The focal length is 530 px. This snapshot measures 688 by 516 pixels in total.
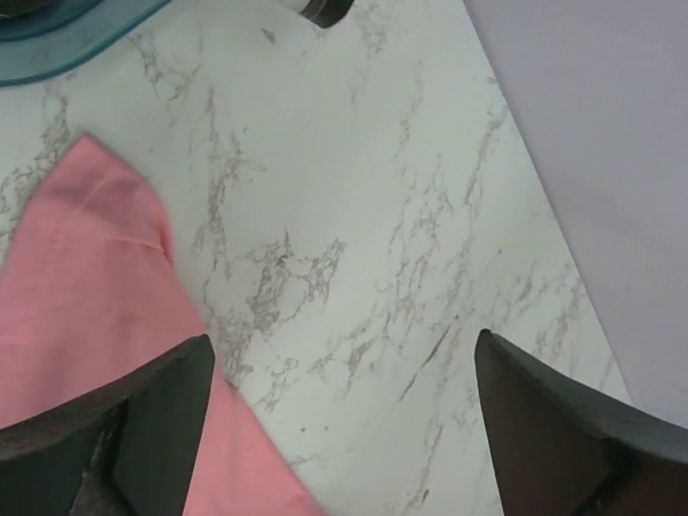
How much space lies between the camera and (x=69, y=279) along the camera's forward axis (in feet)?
0.93

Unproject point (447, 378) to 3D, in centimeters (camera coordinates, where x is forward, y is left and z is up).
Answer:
(49.8, -9.9, -11.6)

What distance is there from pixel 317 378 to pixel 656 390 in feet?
1.85

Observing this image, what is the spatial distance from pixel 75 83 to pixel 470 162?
0.32 metres

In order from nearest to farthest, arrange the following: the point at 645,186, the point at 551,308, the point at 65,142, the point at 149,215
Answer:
the point at 65,142
the point at 149,215
the point at 645,186
the point at 551,308

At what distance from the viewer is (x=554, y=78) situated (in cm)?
44.4

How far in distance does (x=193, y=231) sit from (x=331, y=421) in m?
0.19

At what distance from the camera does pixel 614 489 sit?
70mm

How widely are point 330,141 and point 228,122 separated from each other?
7.9 centimetres

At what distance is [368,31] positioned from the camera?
384mm

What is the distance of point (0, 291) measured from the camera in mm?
266

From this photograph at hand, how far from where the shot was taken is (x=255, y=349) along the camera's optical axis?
0.36 meters

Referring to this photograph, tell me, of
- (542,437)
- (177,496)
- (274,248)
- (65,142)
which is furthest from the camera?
(274,248)

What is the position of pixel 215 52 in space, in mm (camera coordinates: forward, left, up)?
(318, 77, 122)

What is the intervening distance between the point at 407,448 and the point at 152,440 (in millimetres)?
414

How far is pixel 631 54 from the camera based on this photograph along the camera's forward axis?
15.23 inches

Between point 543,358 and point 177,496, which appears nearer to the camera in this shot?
point 177,496

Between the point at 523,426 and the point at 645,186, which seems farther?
the point at 645,186

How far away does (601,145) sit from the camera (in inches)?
18.31

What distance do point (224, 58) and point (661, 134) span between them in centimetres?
34.1

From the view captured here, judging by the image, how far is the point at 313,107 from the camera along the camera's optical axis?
365 mm

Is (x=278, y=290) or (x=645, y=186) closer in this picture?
(x=278, y=290)

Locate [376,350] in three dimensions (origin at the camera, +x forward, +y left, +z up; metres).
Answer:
(0.435, -0.027, -0.077)
